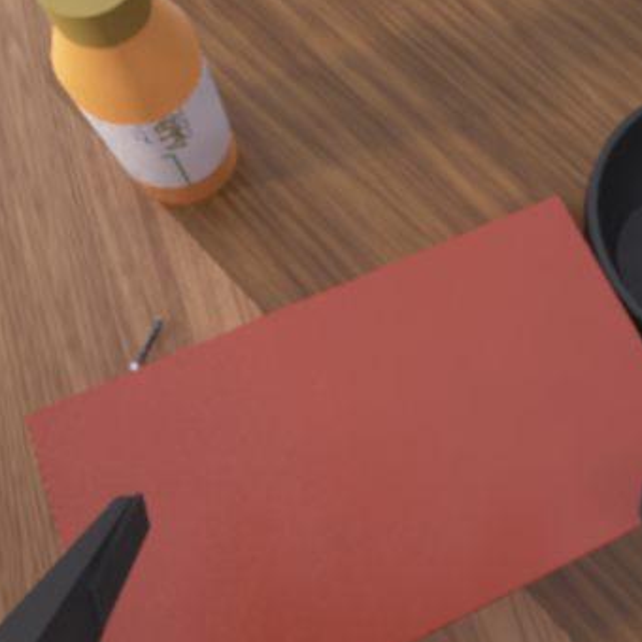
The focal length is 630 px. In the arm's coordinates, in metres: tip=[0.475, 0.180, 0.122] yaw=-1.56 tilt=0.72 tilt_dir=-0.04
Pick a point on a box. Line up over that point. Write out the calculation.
Box: at (361, 473)
Where the gripper would land if lowered vertically: (386, 500)
Offset right in the image ≈ -0.007 m
Offset up in the image ≈ 0.009 m
Image right, in the arm's axes = (cos(yaw), sin(yaw)) = (cos(-1.56), sin(-1.56)) = (0.011, -1.000)
Image up, in the arm's axes = (-sin(yaw), cos(yaw)) = (1.000, 0.011)
Move = offset right · image right + offset up · image up = -0.007 · (0.011, -1.000) + 0.009 · (1.000, 0.011) = (0.009, 0.007) m
Goal = tip + move = (0.475, 0.180) + (0.009, 0.007) = (0.484, 0.187) m
Length of the move = √(0.009² + 0.007²) = 0.011 m
Lined up before the move (within 0.02 m)? 0.011 < 0.02, so yes
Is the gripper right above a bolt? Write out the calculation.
Bolt: at (148, 344)
Where the gripper would land if lowered vertically: (386, 500)
Offset right in the image ≈ -0.091 m
Offset up in the image ≈ 0.062 m
Image right, in the arm's axes = (cos(yaw), sin(yaw)) = (cos(-1.56), sin(-1.56)) = (0.011, -1.000)
Image up, in the arm's axes = (-sin(yaw), cos(yaw)) = (1.000, 0.011)
Move = offset right · image right + offset up · image up = -0.091 · (0.011, -1.000) + 0.062 · (1.000, 0.011) = (0.061, 0.092) m
Goal = tip + move = (0.475, 0.180) + (0.061, 0.092) = (0.536, 0.272) m
Length of the move = √(0.061² + 0.092²) = 0.110 m
Lined up (within 0.02 m)? 0.110 ≥ 0.02, so no
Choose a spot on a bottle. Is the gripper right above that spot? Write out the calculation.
Bottle: at (135, 68)
Where the gripper would land if lowered vertically: (386, 500)
Offset right in the image ≈ -0.076 m
Offset up in the image ≈ 0.131 m
Image right, in the arm's axes = (cos(yaw), sin(yaw)) = (cos(-1.56), sin(-1.56)) = (0.011, -1.000)
Image up, in the arm's axes = (-sin(yaw), cos(yaw)) = (1.000, 0.011)
Move = offset right · image right + offset up · image up = -0.076 · (0.011, -1.000) + 0.131 · (1.000, 0.011) = (0.130, 0.077) m
Goal = tip + move = (0.475, 0.180) + (0.130, 0.077) = (0.605, 0.257) m
Length of the move = √(0.130² + 0.077²) = 0.151 m
Lined up (within 0.02 m)? 0.151 ≥ 0.02, so no
